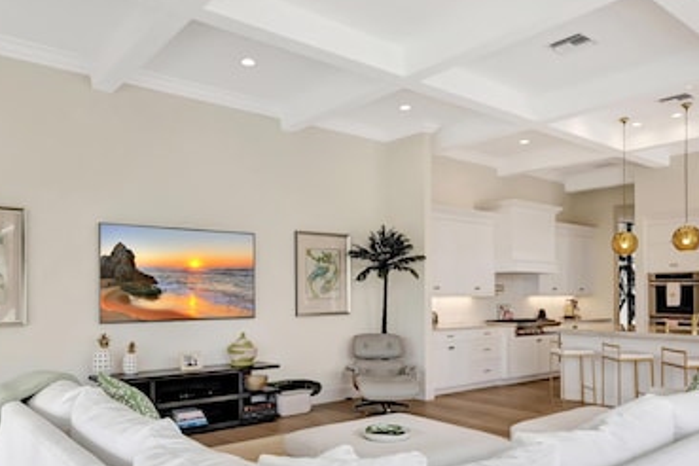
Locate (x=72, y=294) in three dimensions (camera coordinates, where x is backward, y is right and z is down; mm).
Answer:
(-4746, -2319, 522)

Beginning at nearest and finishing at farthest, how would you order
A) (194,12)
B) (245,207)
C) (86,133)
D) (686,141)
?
(194,12), (86,133), (245,207), (686,141)

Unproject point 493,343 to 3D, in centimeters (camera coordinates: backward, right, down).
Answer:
(-753, 188, 147)

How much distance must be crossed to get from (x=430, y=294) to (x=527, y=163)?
105 inches

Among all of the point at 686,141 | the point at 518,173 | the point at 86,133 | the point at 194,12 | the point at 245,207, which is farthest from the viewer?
the point at 518,173

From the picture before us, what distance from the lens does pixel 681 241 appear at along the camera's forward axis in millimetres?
5987

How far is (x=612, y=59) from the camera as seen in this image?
497cm

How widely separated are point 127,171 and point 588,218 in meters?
7.74

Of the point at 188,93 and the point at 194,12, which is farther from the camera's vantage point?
the point at 188,93

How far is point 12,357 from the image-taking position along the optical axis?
440 cm

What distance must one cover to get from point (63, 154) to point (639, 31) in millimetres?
4589

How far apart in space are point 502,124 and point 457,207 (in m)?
1.63

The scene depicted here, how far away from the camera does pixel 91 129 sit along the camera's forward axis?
495cm

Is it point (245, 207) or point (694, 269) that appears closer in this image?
point (245, 207)

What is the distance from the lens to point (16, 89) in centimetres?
461

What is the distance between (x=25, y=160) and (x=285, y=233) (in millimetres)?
2520

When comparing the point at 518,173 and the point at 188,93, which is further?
the point at 518,173

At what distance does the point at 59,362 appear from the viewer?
4611 millimetres

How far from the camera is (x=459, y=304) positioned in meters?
8.05

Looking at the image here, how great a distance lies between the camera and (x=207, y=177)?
5629 millimetres

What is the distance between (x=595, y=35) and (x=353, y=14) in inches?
72.5

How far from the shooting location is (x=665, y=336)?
5839 mm

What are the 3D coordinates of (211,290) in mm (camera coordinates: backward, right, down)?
(-5517, -1341, 568)
